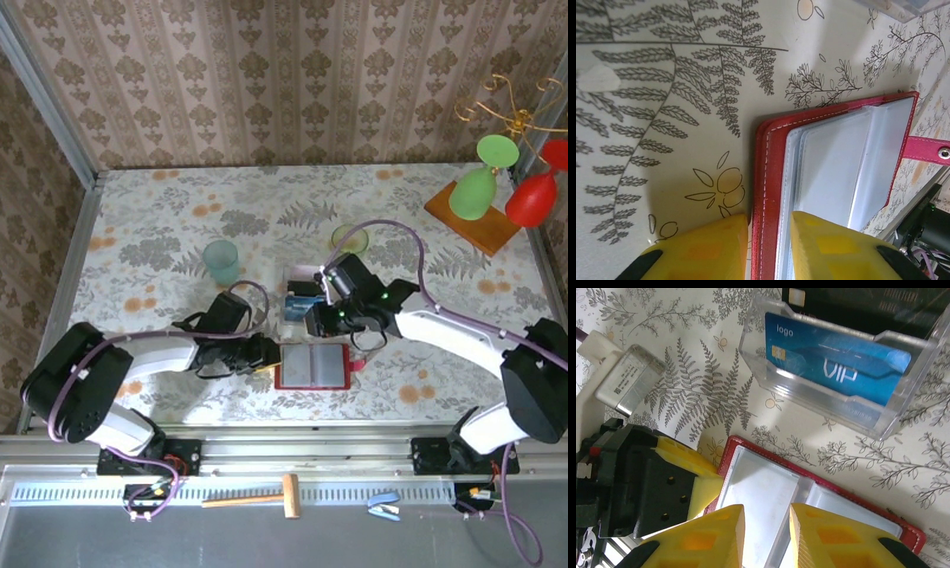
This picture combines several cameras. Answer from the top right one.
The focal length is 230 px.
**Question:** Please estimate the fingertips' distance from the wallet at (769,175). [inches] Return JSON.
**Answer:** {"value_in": 1.0}

